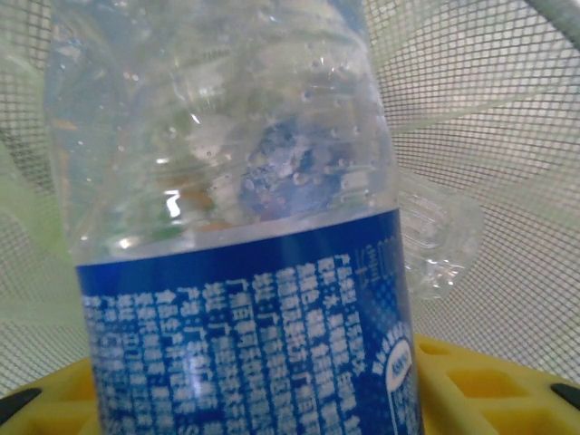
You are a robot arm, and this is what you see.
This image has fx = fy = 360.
the spot at (475, 191)-the spot at (2, 156) closer to camera:
spot at (2, 156)
the spot at (538, 391) or the spot at (435, 155) in front:
spot at (538, 391)
d(the spot at (23, 256), the spot at (475, 191)) (cm):
19
farther target (the spot at (482, 283), the spot at (72, 377)):
spot at (482, 283)
the spot at (2, 156) distance from the spot at (435, 155) (cm):
17
